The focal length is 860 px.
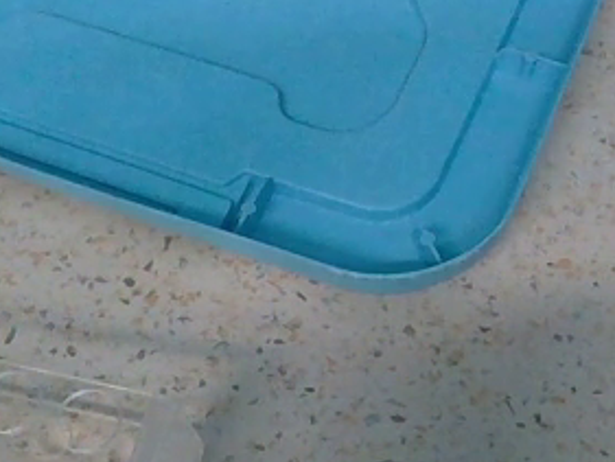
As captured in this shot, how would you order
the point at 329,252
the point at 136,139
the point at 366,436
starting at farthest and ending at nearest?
the point at 136,139 → the point at 329,252 → the point at 366,436

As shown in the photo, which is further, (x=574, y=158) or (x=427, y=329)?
(x=574, y=158)

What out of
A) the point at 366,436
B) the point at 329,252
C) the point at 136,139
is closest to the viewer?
the point at 366,436

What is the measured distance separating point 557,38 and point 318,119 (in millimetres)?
77

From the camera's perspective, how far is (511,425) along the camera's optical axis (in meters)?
0.208

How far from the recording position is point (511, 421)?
0.209 metres

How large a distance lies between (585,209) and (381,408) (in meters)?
0.082

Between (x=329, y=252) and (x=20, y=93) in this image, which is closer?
(x=329, y=252)

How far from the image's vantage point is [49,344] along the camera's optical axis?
0.750 ft

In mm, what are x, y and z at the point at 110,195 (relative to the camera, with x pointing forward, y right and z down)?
(236, -53, -9)

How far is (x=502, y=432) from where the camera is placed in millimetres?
207

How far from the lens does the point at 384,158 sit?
24.6cm

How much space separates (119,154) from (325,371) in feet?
0.291

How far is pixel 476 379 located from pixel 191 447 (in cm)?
7.4

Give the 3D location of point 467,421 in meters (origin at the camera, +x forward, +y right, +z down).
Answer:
(0.210, 0.040, 0.048)

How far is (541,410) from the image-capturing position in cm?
21.0

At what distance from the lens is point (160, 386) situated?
8.66 inches

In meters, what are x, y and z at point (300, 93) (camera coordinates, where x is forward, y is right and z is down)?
(0.260, -0.002, -0.040)

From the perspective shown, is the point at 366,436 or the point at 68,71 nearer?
the point at 366,436

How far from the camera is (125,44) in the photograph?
273 mm

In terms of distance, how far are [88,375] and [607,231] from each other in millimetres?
145

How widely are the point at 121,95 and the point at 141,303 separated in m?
0.067

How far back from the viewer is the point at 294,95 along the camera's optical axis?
25.9cm
